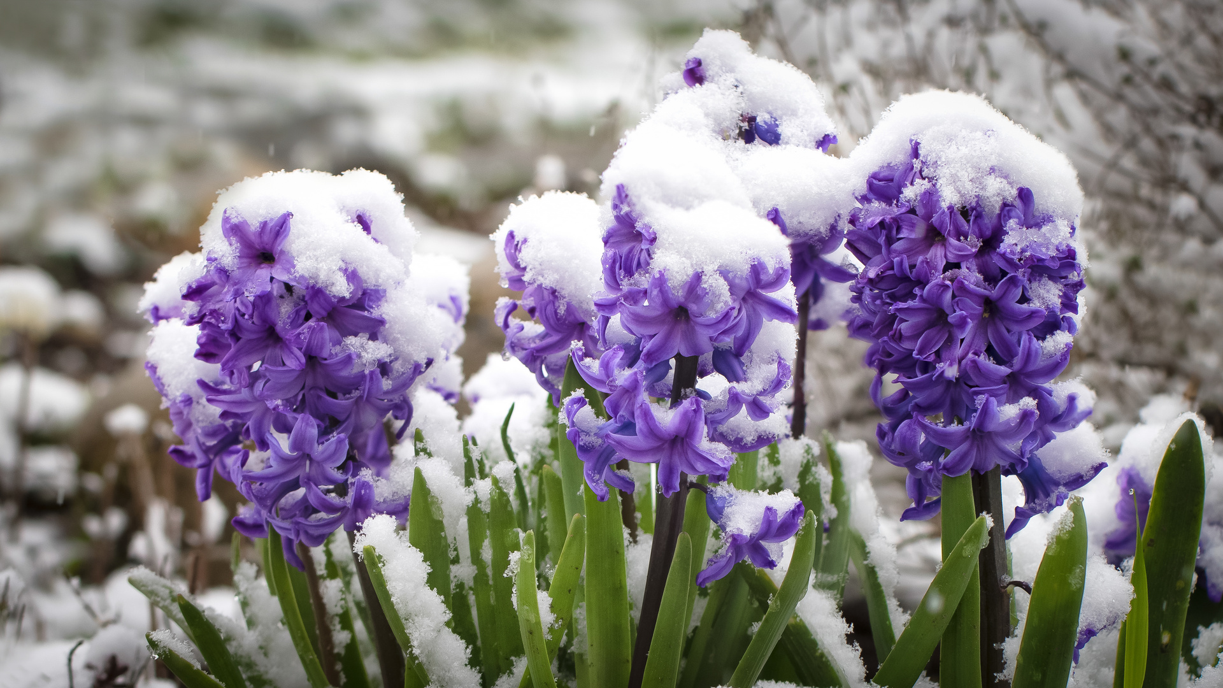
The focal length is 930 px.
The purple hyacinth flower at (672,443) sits 10in from the camera.
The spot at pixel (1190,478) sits 11in from the camera.
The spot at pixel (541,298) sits 12in from the camera.
